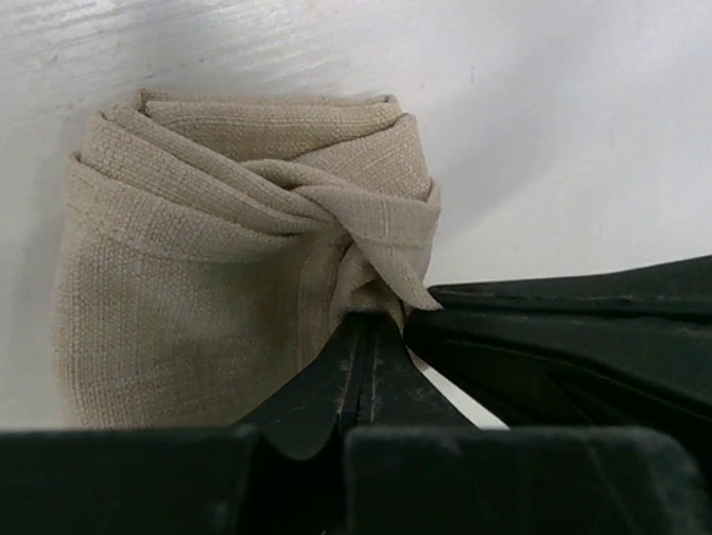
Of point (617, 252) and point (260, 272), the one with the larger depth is point (617, 252).
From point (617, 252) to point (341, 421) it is 0.209m.
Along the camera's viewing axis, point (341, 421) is 0.080m out.
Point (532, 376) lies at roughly 0.104m from the camera.
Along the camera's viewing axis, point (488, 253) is 0.199m out.
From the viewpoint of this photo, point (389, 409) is 0.084m away.
